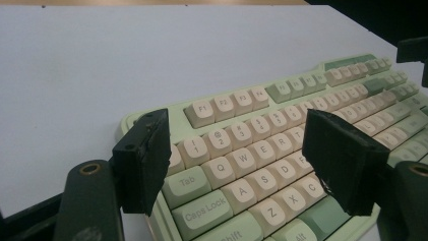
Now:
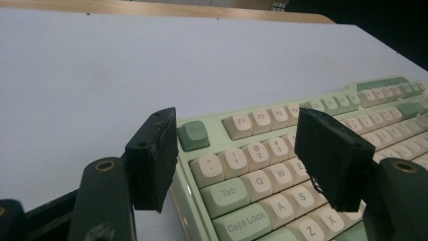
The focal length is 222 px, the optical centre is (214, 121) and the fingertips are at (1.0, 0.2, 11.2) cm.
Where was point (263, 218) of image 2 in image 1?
[223, 204]
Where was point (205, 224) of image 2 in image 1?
[164, 215]
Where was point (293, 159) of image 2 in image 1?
[257, 142]
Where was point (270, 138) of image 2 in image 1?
[233, 124]
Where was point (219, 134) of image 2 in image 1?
[180, 124]
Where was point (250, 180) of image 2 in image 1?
[211, 167]
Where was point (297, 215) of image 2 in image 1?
[259, 198]
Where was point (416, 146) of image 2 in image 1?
[380, 121]
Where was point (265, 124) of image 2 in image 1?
[228, 110]
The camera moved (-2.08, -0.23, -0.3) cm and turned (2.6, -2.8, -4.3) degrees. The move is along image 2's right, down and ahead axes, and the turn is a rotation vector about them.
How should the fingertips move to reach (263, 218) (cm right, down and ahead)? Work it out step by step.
In image 1: (223, 204)
Lens distortion: small
Corrected for the turn = (223, 204) rotated by (-2.6, 2.8, 4.3) degrees = (227, 217)
Disparity in x = 227 − 263 = -36 px
Pixels from centre = 227 − 214 = 13 px
Depth = (focal length × move right − pixels from centre × move ahead) / disparity = (222 × (-2.08) − 13 × (-0.3)) / (-36) = (-461.76 − (-3.9)) / (-36) = -457.86 / (-36) = 12.7 cm
Right of the camera = (x − centre x) × depth / focal length = (263 − 214) × 12.7 / 222 = 2.8 cm
Down from the camera = (y − centre y) × depth / focal length = (218 − 121) × 12.7 / 222 = 5.5 cm
From the fingertips = (right, down, depth) − fingertips = (2.8, 5.5, 12.7) − (1.0, 0.2, 11.2) = (1.8, 5.3, 1.5) cm
Would closing now pinch that exact spot? no
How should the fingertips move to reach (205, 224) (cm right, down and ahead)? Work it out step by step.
In image 1: (164, 215)
Lens distortion: small
Corrected for the turn = (164, 215) rotated by (-2.6, 2.8, 4.3) degrees = (167, 222)
Disparity in x = 167 − 205 = -38 px
Pixels from centre = 167 − 214 = -47 px
Depth = (focal length × move right − pixels from centre × move ahead) / disparity = (222 × (-2.08) − (-47) × (-0.3)) / (-38) = (-461.76 − 14.1) / (-38) = -475.86 / (-38) = 12.5 cm
Right of the camera = (x − centre x) × depth / focal length = (205 − 214) × 12.5 / 222 = -0.5 cm
Down from the camera = (y − centre y) × depth / focal length = (224 − 121) × 12.5 / 222 = 5.8 cm
From the fingertips = (right, down, depth) − fingertips = (-0.5, 5.8, 12.5) − (1.0, 0.2, 11.2) = (-1.5, 5.6, 1.3) cm
Would closing now pinch that exact spot? no
